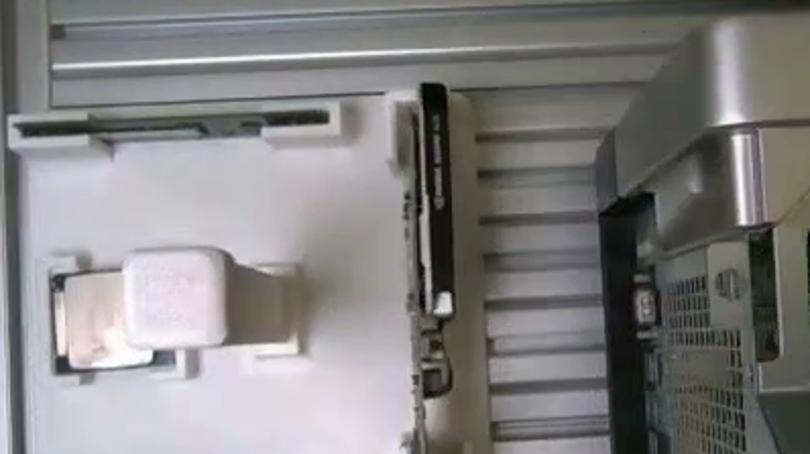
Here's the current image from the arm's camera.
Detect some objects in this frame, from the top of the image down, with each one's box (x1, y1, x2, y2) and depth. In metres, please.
1. white plastic block: [383, 90, 417, 177]; 0.337 m
2. white plastic block: [261, 100, 350, 149]; 0.349 m
3. white plastic block: [8, 110, 112, 159]; 0.345 m
4. white plastic block: [122, 248, 230, 350]; 0.225 m
5. white plastic block: [234, 265, 305, 373]; 0.320 m

